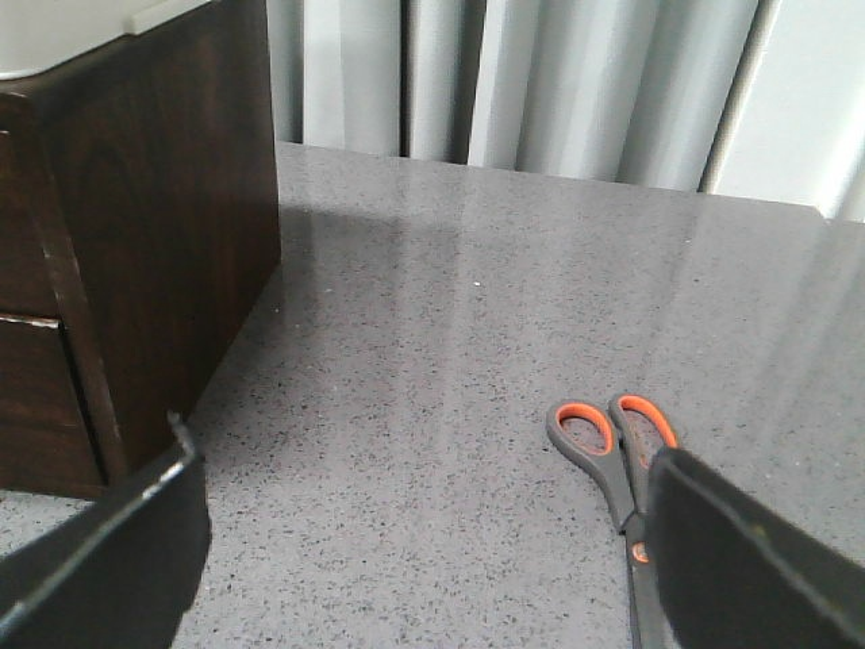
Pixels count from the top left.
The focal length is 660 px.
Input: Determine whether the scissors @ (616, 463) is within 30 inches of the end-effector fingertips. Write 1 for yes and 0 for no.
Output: 1
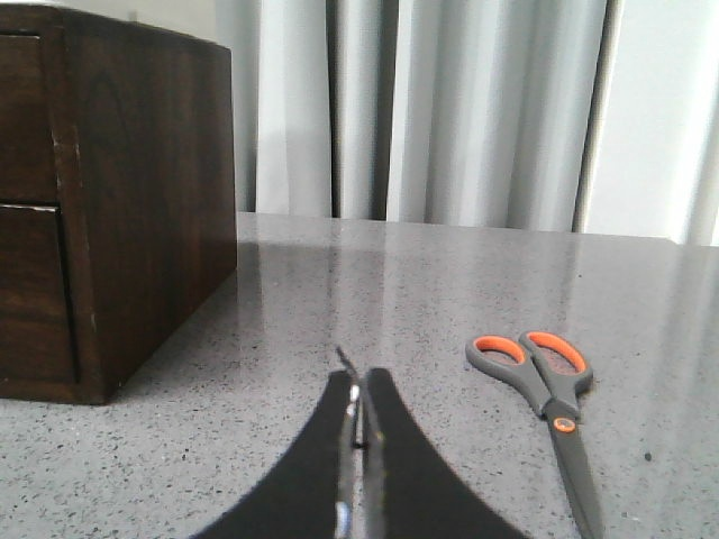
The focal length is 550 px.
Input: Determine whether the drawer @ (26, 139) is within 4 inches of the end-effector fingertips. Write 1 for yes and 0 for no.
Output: 0
